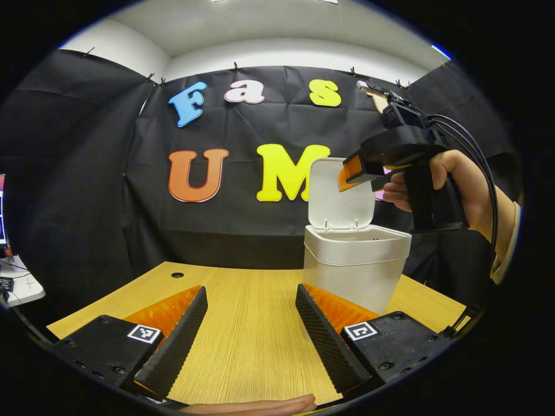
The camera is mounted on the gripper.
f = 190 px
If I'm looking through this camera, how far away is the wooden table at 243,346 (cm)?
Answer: 26.4 cm
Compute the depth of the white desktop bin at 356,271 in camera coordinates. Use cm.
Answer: 24.7 cm
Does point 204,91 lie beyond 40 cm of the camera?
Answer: yes
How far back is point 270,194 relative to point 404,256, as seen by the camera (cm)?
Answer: 49.8 cm
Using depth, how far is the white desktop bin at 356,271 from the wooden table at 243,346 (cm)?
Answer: 27.3 cm
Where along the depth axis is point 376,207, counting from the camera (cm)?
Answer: 83.0 cm
